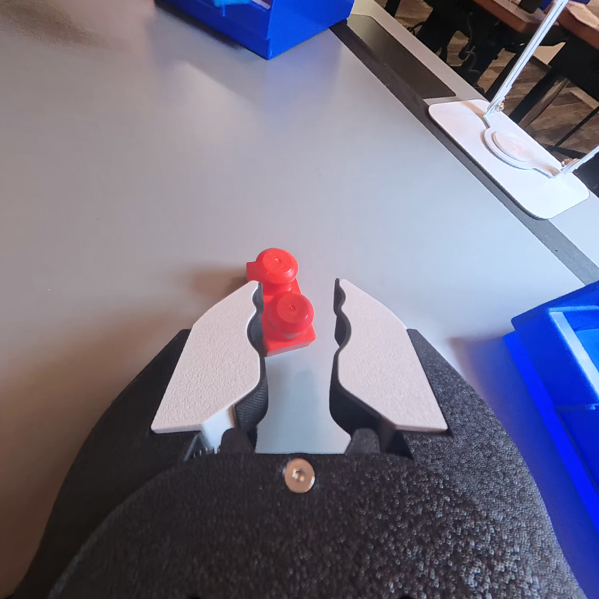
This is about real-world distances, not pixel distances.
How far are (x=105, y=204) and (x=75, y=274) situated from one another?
62 millimetres

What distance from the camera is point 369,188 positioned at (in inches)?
10.41

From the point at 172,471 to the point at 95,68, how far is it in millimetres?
378

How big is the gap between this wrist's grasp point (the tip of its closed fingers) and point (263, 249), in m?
0.074

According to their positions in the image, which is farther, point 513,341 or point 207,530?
point 513,341

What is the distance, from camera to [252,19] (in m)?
0.292

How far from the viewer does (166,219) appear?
0.643 ft

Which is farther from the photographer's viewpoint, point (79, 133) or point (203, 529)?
point (79, 133)

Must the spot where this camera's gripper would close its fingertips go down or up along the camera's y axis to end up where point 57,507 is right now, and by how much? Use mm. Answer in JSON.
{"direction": "down", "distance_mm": 48}

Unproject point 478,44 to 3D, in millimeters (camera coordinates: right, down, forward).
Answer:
(933, -1326, 1308)

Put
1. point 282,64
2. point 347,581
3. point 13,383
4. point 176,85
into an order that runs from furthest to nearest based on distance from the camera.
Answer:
point 282,64
point 176,85
point 13,383
point 347,581

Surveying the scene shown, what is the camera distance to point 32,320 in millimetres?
147

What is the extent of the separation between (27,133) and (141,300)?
180 millimetres

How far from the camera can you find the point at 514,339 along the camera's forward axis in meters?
0.203

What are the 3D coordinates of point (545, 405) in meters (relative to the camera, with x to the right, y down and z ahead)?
(0.180, 0.078, 0.184)

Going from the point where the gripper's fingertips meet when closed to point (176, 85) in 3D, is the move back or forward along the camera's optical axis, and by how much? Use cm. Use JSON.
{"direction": "forward", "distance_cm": 12.3}

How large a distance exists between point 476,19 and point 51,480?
82.87 inches

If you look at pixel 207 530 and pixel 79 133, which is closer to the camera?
pixel 207 530

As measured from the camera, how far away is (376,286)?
0.212 metres

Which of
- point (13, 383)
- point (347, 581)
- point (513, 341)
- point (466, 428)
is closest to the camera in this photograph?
point (347, 581)

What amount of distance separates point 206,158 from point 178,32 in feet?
0.747

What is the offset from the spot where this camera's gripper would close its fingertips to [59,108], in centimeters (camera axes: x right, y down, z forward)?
(-20.9, -15.8, 7.5)

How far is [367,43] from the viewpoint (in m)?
0.426

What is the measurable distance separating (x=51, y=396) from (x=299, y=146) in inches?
11.30

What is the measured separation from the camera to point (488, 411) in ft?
0.215

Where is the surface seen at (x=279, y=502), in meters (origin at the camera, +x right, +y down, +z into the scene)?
(-0.004, 0.037, 0.046)

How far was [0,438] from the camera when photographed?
12.3cm
